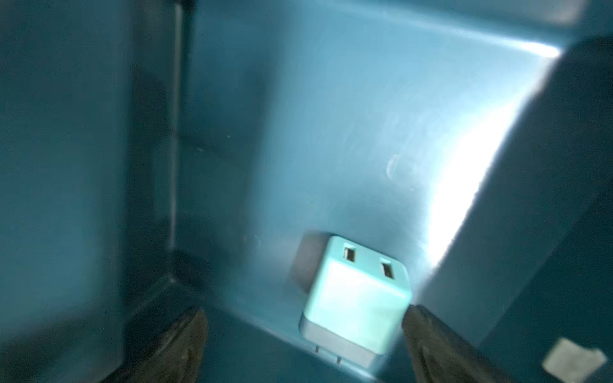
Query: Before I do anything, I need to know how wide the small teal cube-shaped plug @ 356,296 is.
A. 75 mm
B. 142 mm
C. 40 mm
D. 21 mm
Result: C
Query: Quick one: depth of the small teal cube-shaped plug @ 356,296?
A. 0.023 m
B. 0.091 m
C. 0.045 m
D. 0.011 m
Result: B
